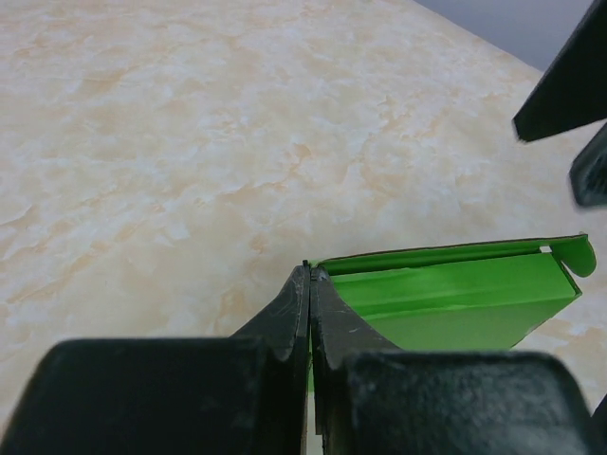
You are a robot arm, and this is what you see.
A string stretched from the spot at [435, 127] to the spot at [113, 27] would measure 384 mm.
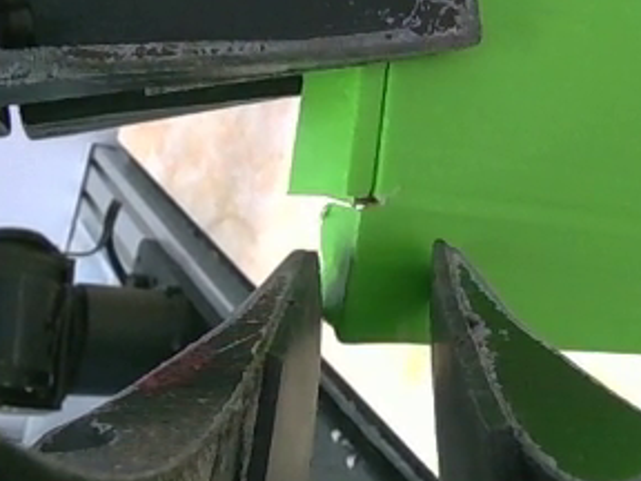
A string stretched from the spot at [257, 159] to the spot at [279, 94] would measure 323 mm.
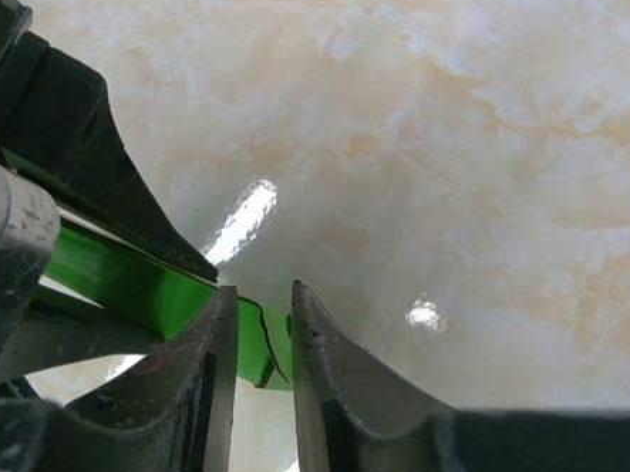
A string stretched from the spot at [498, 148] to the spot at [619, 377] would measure 104 mm.
